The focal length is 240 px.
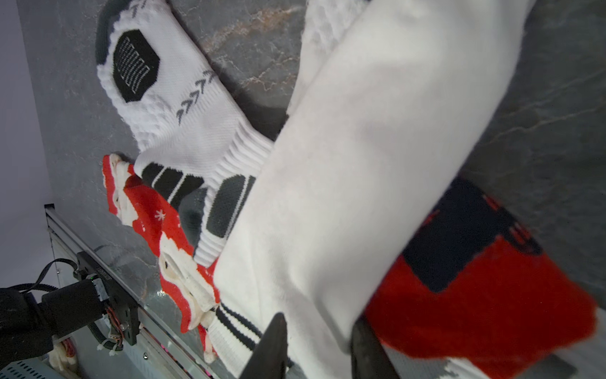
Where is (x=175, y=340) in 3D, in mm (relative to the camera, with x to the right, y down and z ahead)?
(-149, 166, 290)

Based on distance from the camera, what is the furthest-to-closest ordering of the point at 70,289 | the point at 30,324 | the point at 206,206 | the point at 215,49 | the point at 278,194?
1. the point at 70,289
2. the point at 30,324
3. the point at 215,49
4. the point at 206,206
5. the point at 278,194

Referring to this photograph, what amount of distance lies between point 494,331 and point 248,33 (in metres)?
0.18

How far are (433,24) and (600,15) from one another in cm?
5.4

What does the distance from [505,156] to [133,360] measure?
520 mm

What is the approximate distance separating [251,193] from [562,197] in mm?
123

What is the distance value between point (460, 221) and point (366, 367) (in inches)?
1.98

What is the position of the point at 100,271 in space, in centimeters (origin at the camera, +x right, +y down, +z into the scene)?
(-31.7, 12.1, 39.6)

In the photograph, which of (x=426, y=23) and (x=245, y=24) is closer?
(x=426, y=23)

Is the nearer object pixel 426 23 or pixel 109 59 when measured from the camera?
pixel 426 23

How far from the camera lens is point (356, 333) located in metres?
0.08

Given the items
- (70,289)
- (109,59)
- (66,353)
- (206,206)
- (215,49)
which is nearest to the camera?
(206,206)

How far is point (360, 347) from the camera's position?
0.244 ft

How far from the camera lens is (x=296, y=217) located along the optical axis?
0.325ft

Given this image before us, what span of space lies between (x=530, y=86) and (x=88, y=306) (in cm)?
52.0

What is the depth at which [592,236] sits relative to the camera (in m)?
0.08

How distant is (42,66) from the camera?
395 mm

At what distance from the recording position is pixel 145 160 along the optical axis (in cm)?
17.3

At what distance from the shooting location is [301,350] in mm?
97

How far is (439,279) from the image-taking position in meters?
0.08

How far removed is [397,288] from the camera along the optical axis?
0.08 m

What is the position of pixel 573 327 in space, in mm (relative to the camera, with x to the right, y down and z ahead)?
(75, 36, 62)

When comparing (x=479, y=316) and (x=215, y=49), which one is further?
(x=215, y=49)
